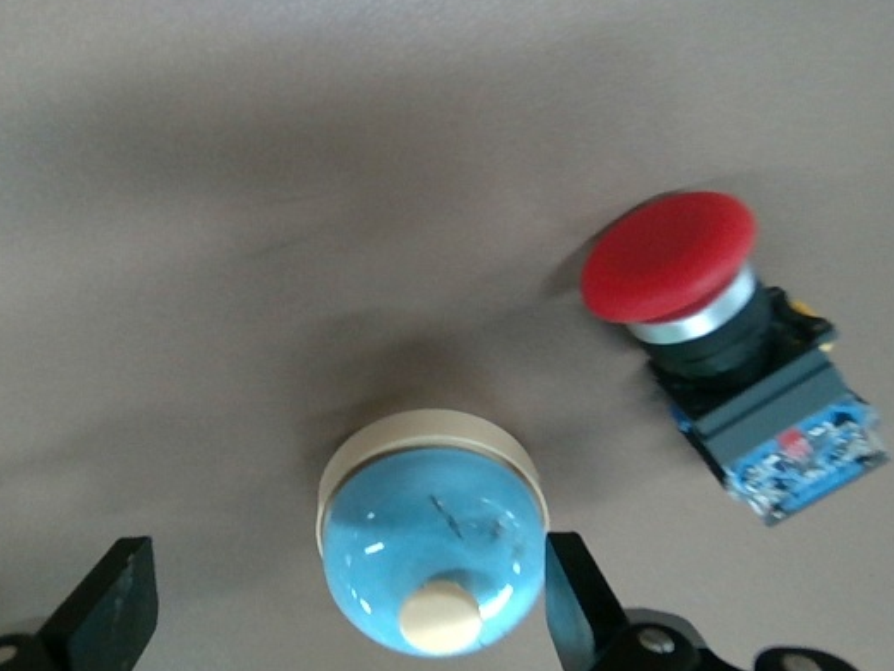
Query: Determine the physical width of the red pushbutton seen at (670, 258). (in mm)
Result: 37 mm
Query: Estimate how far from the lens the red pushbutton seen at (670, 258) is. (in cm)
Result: 13.6 cm
